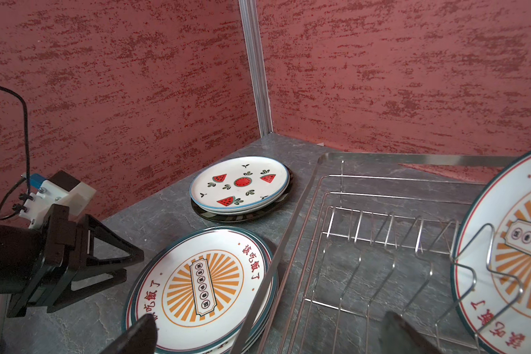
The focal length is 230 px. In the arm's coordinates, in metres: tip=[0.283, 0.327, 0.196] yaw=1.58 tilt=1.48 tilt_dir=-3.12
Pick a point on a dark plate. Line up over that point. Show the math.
Dark plate: pixel (211, 216)
Where the gripper would land: below the image
Error right in the image ≈ -0.122 m
Error up in the image ≈ 0.294 m
Image right, in the arm's axes = (cos(yaw), sin(yaw)) = (cos(1.58), sin(1.58)) = (-0.009, 1.000)
Image up, in the arm's axes = (-sin(yaw), cos(yaw)) = (-1.000, -0.009)
Move = error right × image right + error up × image up = -0.122 × (-0.009, 1.000) + 0.294 × (-1.000, -0.009) = (-0.293, -0.125) m
Goal = tip + move = (0.283, 0.327) + (-0.293, -0.125) = (-0.010, 0.202) m
Length of the move = √((-0.293)² + (-0.125)²) = 0.319 m
Already lined up (within 0.02 m)? 0.319 ≥ 0.02, so no
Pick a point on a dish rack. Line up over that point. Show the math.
Dish rack: pixel (371, 260)
Where the gripper would land: below the image
Error right in the image ≈ 0.128 m
Error up in the image ≈ 0.178 m
Image right, in the arm's axes = (cos(yaw), sin(yaw)) = (cos(1.58), sin(1.58)) = (-0.009, 1.000)
Image up, in the arm's axes = (-sin(yaw), cos(yaw)) = (-1.000, -0.009)
Move = error right × image right + error up × image up = 0.128 × (-0.009, 1.000) + 0.178 × (-1.000, -0.009) = (-0.179, 0.126) m
Goal = tip + move = (0.283, 0.327) + (-0.179, 0.126) = (0.104, 0.453) m
Length of the move = √((-0.179)² + 0.126²) = 0.219 m
Already lined up (within 0.02 m)? 0.219 ≥ 0.02, so no
